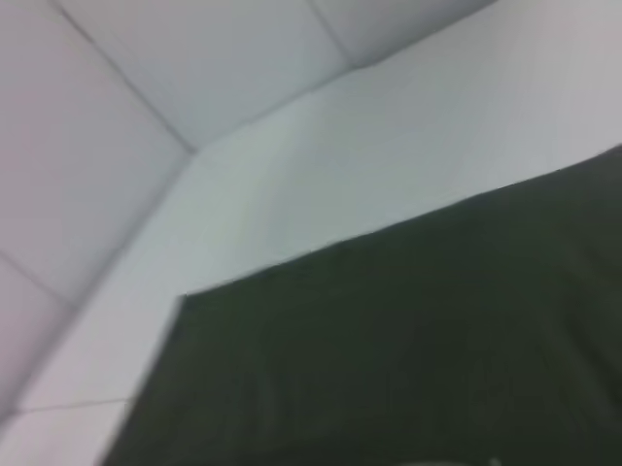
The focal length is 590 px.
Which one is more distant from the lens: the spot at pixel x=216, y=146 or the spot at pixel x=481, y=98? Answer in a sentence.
From the camera's viewpoint, the farther of the spot at pixel x=216, y=146 and the spot at pixel x=481, y=98 is the spot at pixel x=216, y=146.

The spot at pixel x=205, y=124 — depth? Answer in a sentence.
The camera is separated from the spot at pixel x=205, y=124 by 110.8 cm.

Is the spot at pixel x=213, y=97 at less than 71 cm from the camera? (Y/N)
N

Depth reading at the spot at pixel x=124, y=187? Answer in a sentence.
The depth at the spot at pixel x=124, y=187 is 104.4 cm.

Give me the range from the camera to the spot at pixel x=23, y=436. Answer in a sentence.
The distance between the lens and the spot at pixel x=23, y=436 is 75.0 cm.

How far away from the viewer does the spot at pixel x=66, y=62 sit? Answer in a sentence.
Relative to the camera, the spot at pixel x=66, y=62 sits at a depth of 99.3 cm.

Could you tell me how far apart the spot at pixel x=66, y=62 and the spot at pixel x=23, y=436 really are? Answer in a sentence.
Measured in 3D, the distance from the spot at pixel x=66, y=62 to the spot at pixel x=23, y=436 is 59.7 cm.

